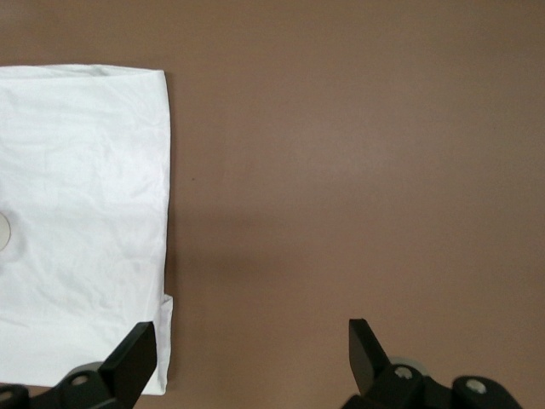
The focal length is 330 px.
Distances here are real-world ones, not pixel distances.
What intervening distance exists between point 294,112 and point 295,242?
230 mm

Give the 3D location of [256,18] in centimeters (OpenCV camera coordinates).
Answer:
(-3.1, -32.8, 57.2)

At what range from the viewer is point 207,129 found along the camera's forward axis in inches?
23.26

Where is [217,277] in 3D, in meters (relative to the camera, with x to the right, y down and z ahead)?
(-0.105, 0.132, 0.609)

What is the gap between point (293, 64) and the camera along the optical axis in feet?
1.88

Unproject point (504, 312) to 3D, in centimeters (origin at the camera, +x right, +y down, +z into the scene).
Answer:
(41.1, 19.0, 58.3)

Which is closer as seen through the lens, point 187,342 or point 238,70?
point 238,70

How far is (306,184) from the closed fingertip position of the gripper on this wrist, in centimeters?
44.1

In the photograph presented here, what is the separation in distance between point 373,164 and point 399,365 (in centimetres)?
50.6

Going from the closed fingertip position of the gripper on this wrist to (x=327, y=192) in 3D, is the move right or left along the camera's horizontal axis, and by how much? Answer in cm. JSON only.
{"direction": "right", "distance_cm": 10.5}

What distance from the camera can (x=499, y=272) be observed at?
579 millimetres

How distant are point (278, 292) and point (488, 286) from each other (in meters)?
0.38

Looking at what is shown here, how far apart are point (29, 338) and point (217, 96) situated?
568 millimetres

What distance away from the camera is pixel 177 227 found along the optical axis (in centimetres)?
60.7

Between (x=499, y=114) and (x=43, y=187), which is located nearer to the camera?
(x=499, y=114)

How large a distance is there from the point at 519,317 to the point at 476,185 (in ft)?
0.82

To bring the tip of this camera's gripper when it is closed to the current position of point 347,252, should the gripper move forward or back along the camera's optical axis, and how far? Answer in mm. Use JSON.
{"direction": "forward", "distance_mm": 428}

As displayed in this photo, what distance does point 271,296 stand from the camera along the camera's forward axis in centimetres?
60.7

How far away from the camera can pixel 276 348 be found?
0.61m

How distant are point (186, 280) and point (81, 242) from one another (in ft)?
0.68

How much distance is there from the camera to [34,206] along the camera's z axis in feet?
1.98

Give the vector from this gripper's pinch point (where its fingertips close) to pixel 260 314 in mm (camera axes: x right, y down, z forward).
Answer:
(-16, 142, 447)

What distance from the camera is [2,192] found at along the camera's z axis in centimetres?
60.2

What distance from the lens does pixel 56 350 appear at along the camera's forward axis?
1.996 feet
